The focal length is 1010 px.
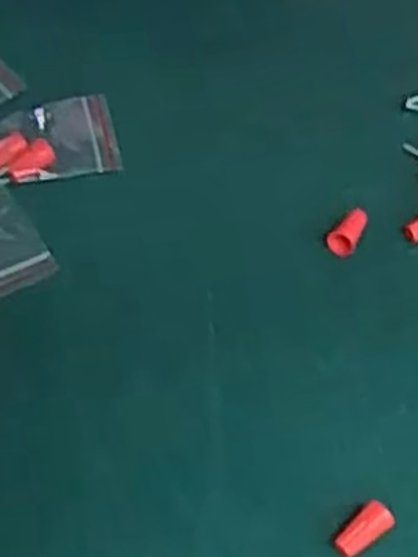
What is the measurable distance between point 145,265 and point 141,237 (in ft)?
0.050

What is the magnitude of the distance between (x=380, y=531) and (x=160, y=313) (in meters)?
0.140

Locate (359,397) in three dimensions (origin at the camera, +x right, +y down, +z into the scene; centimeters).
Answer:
(6.1, 4.9, 40.9)

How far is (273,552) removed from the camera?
363 mm

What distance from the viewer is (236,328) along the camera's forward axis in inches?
17.11

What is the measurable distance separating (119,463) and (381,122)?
227 mm

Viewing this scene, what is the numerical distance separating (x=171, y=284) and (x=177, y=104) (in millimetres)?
132

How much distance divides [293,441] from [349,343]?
0.180 feet

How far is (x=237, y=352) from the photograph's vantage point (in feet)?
1.399

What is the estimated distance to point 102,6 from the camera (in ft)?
1.960

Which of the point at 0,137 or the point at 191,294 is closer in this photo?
the point at 191,294

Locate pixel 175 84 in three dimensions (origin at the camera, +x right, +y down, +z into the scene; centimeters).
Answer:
(-1.8, -10.4, 56.0)

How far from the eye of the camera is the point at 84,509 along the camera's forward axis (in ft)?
1.258

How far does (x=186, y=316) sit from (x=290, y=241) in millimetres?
59

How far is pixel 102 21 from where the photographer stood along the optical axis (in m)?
0.592

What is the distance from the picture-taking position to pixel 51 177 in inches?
18.91

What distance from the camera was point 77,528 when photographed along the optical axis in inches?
14.82

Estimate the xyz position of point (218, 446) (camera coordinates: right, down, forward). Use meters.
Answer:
(0.004, 0.067, 0.398)

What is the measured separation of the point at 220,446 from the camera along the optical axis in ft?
1.305
